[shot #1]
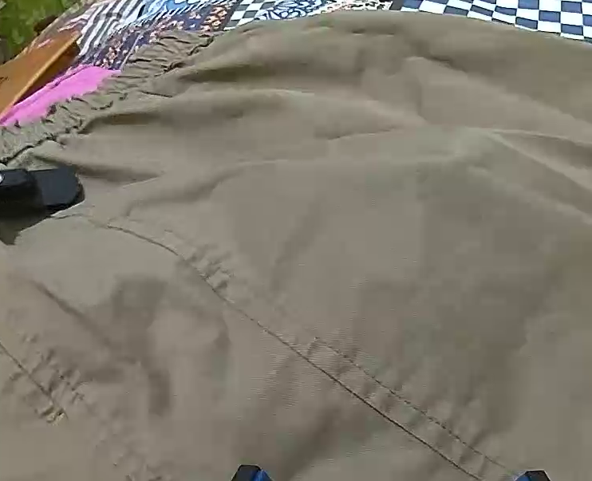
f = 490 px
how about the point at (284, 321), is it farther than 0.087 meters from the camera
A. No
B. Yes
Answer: B.
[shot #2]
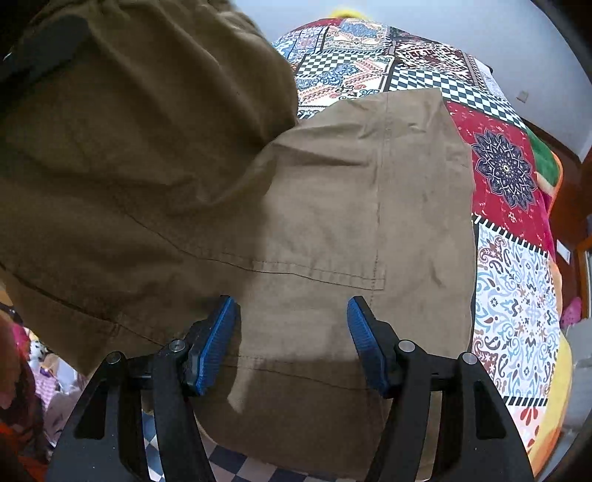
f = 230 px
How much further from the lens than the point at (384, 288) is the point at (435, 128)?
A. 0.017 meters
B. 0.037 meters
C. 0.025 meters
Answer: B.
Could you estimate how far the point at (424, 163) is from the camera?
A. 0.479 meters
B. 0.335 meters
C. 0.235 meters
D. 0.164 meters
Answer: D.
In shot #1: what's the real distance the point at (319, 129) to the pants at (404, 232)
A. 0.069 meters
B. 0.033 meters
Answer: A.
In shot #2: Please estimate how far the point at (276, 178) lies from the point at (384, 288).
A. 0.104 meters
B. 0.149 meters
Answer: A.
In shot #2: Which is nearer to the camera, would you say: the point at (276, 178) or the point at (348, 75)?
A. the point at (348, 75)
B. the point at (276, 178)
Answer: B.
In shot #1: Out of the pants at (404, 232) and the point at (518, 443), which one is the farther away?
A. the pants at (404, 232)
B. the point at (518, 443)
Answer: A.
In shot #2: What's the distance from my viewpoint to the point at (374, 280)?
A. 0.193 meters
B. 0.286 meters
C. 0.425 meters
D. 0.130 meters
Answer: D.
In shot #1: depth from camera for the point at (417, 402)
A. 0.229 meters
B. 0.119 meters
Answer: B.
